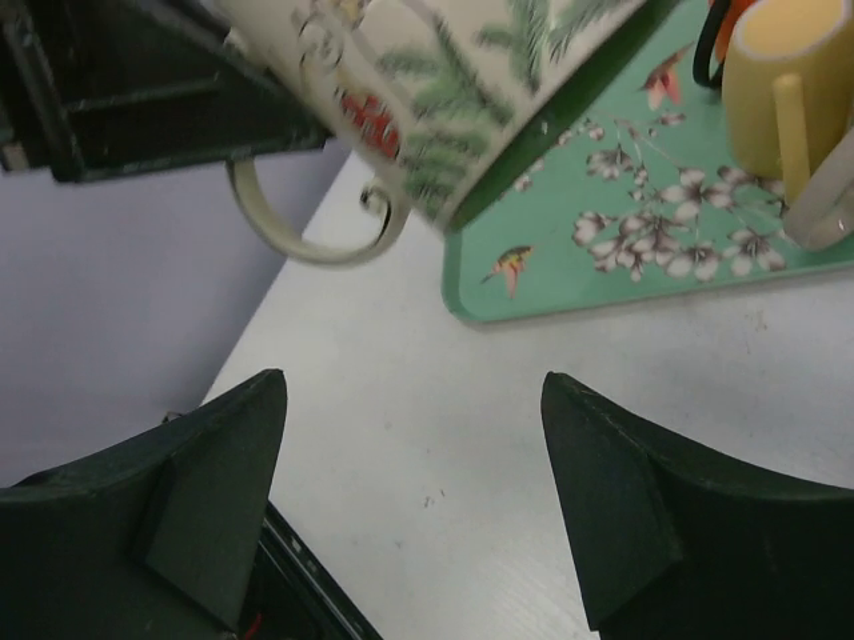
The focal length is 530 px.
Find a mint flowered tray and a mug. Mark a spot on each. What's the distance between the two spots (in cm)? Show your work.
Mint flowered tray: at (638, 207), depth: about 42.7 cm
Mug: at (429, 86), depth: about 12.7 cm
Difference in the image plane: about 17.7 cm
Depth difference = 42.7 - 12.7 = 30.0 cm
Total distance = sqrt(difference in the image plane^2 + depth difference^2) = sqrt(17.7^2 + 30.0^2) = 34.8 cm
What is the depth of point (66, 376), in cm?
59.8
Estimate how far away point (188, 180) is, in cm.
61.1
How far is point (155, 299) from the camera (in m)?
0.634
